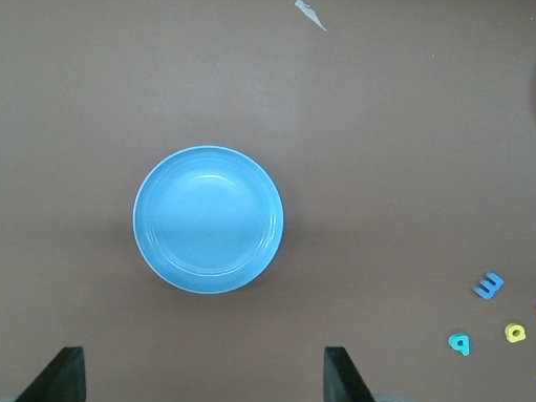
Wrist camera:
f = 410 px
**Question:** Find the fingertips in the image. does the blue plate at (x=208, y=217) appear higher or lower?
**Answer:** In the image, the blue plate at (x=208, y=217) appears higher than the fingertips.

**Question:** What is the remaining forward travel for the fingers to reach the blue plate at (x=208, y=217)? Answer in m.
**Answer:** Roughly 0.386 metres ahead of the tips.

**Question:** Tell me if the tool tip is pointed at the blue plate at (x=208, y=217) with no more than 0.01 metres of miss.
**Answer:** no

